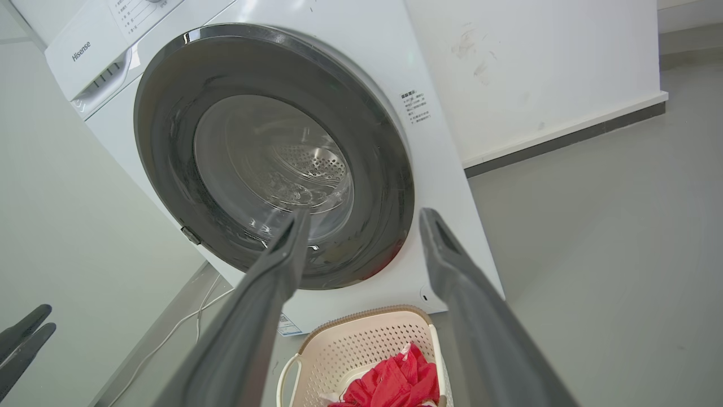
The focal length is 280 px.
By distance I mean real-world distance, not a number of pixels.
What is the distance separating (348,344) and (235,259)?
31.8cm

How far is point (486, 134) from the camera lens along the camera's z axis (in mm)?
1004

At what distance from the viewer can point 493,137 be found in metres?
1.004

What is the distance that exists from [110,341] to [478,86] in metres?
1.610

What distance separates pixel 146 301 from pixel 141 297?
2.4 cm

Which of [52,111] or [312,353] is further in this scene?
[52,111]

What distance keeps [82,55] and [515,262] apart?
3.229ft

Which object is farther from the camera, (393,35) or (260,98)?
(260,98)

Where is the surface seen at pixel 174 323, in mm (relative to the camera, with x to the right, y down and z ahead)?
(-825, 554, 1242)

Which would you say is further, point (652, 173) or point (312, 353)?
point (652, 173)

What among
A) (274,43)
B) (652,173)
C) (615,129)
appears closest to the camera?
(274,43)

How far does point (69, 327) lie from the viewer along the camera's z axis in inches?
36.12

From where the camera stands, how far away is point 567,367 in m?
0.484

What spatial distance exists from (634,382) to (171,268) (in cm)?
157.0

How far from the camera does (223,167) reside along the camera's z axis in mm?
558

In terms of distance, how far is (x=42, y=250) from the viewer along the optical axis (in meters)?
0.908

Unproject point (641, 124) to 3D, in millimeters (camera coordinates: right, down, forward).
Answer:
(931, -250, 881)

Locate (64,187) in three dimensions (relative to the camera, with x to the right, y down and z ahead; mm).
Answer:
(-1097, -46, 1009)

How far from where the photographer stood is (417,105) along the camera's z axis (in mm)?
408

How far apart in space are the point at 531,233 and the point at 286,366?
69.1 cm

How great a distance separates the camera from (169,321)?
122.4 cm

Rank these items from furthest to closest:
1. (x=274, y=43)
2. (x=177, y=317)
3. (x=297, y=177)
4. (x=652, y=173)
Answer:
1. (x=177, y=317)
2. (x=652, y=173)
3. (x=297, y=177)
4. (x=274, y=43)

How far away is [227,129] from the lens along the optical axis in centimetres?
50.6
